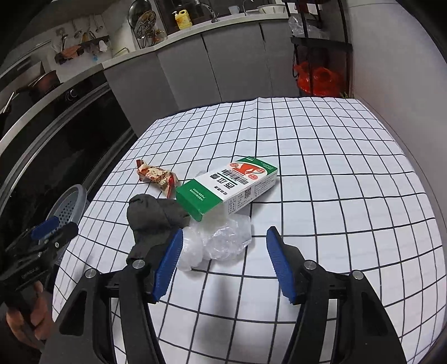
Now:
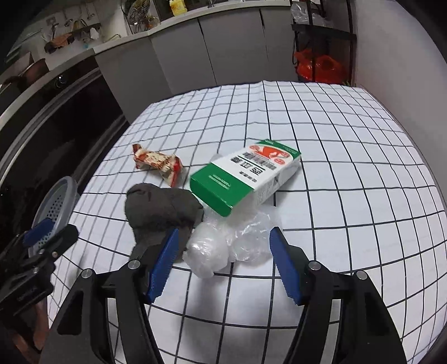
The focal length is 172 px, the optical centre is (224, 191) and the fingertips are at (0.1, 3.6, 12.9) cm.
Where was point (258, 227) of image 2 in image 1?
[227, 231]
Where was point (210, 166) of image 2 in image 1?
[192, 181]
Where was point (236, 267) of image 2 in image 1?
[213, 265]
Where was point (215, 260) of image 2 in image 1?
[191, 257]
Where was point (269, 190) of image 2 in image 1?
[240, 202]
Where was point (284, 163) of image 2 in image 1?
[257, 178]
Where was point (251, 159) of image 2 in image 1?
[227, 175]
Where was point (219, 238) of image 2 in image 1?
[195, 239]
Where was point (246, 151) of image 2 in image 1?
[226, 168]
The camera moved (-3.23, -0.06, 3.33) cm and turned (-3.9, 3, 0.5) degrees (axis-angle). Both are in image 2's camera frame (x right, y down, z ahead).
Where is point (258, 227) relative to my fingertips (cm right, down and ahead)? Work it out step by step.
Match in image 1: (227, 231)
Lens distortion: small
Corrected for the turn = (227, 231) rotated by (3.9, -3, -0.5) degrees = (218, 219)
Parallax in x = 218 - 258 = -40 px
Pixels from centre = 218 - 224 = -6 px
Depth = (focal length * move right - pixels from centre * move ahead) / parallax = (172 * (-3.23) - (-6) * 3.33) / (-40) = (-555.56 - (-19.98)) / (-40) = -535.58 / (-40) = 13.4 cm
Right of the camera = (x - centre x) * depth / focal length = (258 - 224) * 13.4 / 172 = 2.6 cm
Down from the camera = (y - centre y) * depth / focal length = (227 - 191) * 13.4 / 172 = 2.8 cm
From the fingertips = (right, down, depth) - fingertips = (2.6, 2.8, 13.4) - (0.1, 3.6, 12.9) = (2.5, -0.8, 0.5) cm
Between the fingers? maybe
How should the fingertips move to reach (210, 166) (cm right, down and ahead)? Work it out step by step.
Match in image 1: (192, 181)
Lens distortion: small
Corrected for the turn = (192, 181) rotated by (3.9, -3, -0.5) degrees = (182, 169)
Parallax in x = 182 - 210 = -28 px
Pixels from centre = 182 - 224 = -42 px
Depth = (focal length * move right - pixels from centre * move ahead) / parallax = (172 * (-3.23) - (-42) * 3.33) / (-28) = (-555.56 - (-139.86)) / (-28) = -415.7 / (-28) = 14.8 cm
Right of the camera = (x - centre x) * depth / focal length = (210 - 224) * 14.8 / 172 = -1.2 cm
Down from the camera = (y - centre y) * depth / focal length = (166 - 191) * 14.8 / 172 = -2.2 cm
From the fingertips = (right, down, depth) - fingertips = (-1.2, -2.2, 14.8) - (0.1, 3.6, 12.9) = (-1.3, -5.8, 1.9) cm
Between the fingers? no
